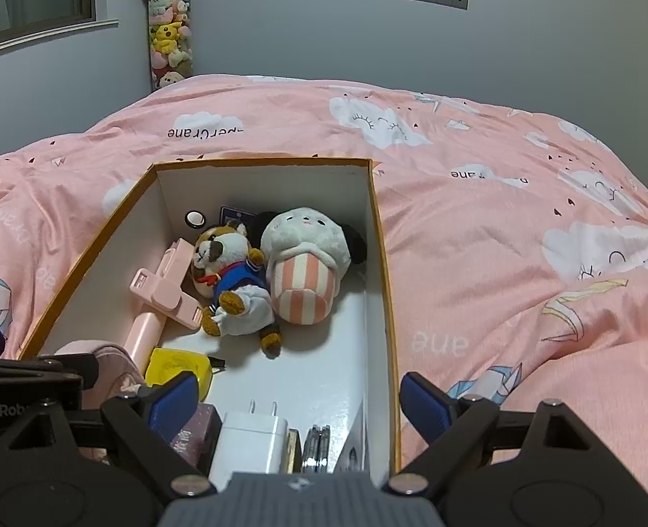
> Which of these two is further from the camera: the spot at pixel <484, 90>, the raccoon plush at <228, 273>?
spot at pixel <484, 90>
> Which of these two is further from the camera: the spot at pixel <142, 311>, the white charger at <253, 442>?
spot at pixel <142, 311>
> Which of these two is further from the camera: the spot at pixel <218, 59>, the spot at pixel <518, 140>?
spot at pixel <218, 59>
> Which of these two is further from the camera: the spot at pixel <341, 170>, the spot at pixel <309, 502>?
spot at pixel <341, 170>
